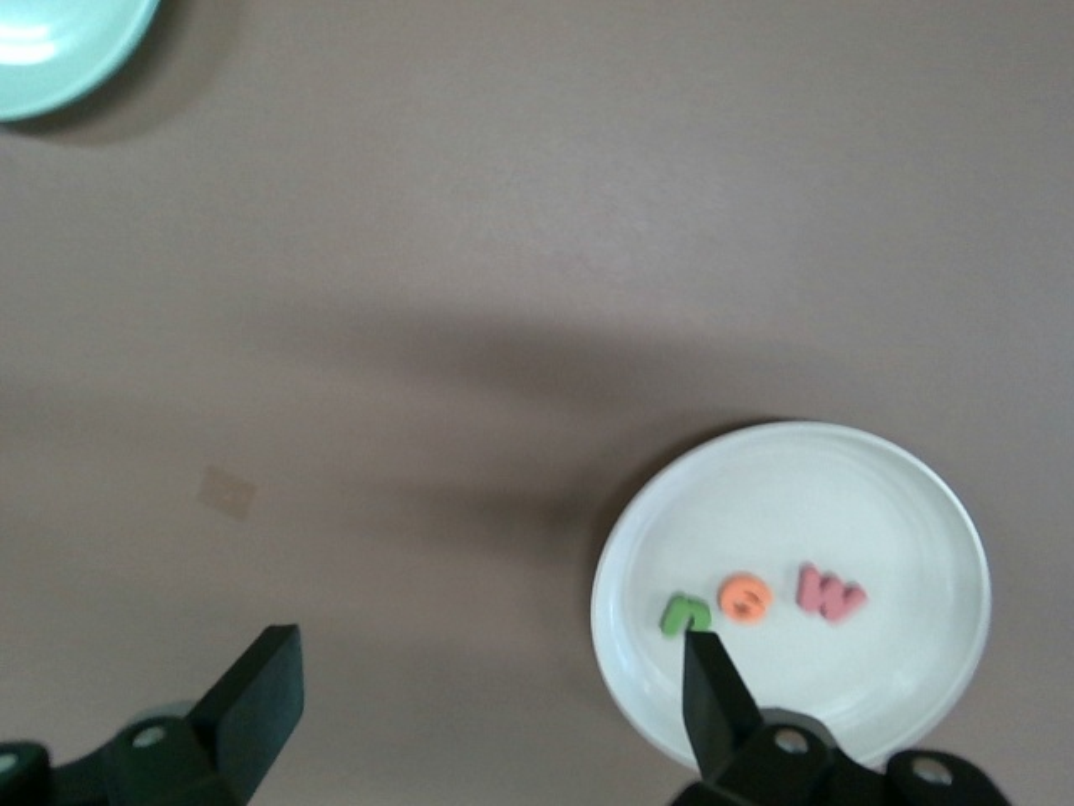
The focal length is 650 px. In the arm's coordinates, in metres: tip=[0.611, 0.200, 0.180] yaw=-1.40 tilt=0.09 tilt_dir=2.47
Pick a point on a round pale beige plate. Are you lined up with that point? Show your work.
Round pale beige plate: at (792, 591)
Where the gripper would land: (540, 458)
Error right in the image ≈ 0.135 m
Error up in the image ≈ -0.073 m
Image right, in the arm's axes = (cos(yaw), sin(yaw)) = (cos(-1.40), sin(-1.40)) = (0.170, -0.985)
Image up, in the arm's axes = (-sin(yaw), cos(yaw)) = (0.985, 0.170)
Move = error right * image right + error up * image up = 0.135 * (0.170, -0.985) + (-0.073) * (0.985, 0.170) = (-0.049, -0.145) m
New position = tip + move = (0.611, 0.200) + (-0.049, -0.145) = (0.562, 0.055) m
Length of the move = sqrt((-0.049)^2 + (-0.145)^2) = 0.153 m
Lined up (within 0.02 m)? 0.153 >= 0.02, so no
